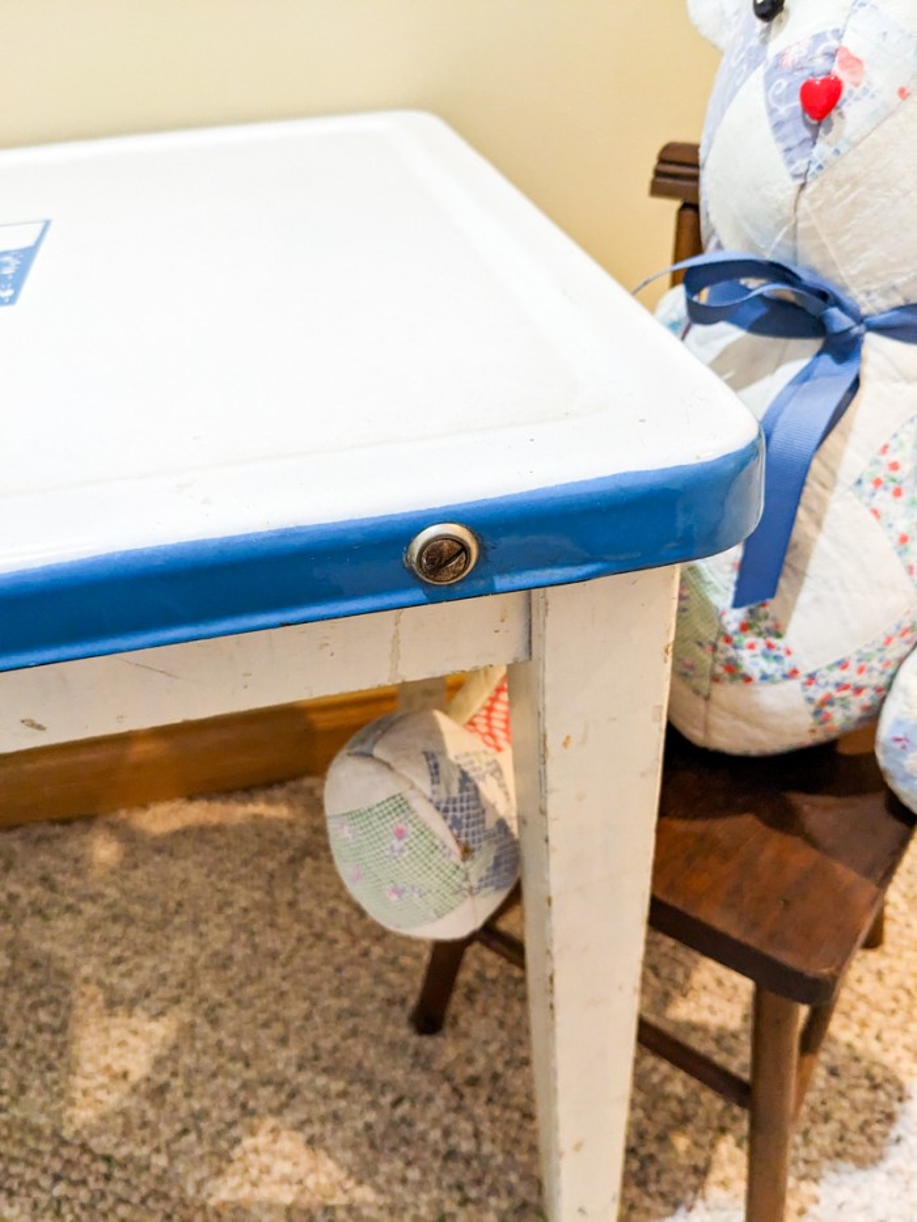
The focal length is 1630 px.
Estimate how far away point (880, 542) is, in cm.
59.2
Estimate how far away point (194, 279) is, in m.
0.58
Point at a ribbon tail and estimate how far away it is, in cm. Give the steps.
Position in the image: (793, 462)
Edge pixels: (743, 604), (829, 352)
Apparent size = √((829 - 743)² + (604 - 352)²) = 266 px
Actual size ≈ 9.5 cm
Distance = focal length · actual size / apparent size = 1630 · 9.5 / 266 = 58.2 cm
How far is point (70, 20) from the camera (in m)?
0.72
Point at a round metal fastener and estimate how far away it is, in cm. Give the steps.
Position in the image: (443, 553)
Edge pixels: (409, 565), (477, 541)
Apparent size = √((477 - 409)² + (565 - 541)²) = 72 px
Actual size ≈ 2.0 cm
Distance = focal length · actual size / apparent size = 1630 · 2.0 / 72 = 45.3 cm
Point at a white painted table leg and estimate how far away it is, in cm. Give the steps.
Position in the image: (588, 862)
Edge pixels: (573, 1218), (604, 579)
Apparent size = √((604 - 573)² + (1218 - 579)²) = 640 px
Actual size ≈ 22.0 cm
Distance = focal length · actual size / apparent size = 1630 · 22.0 / 640 = 56.0 cm
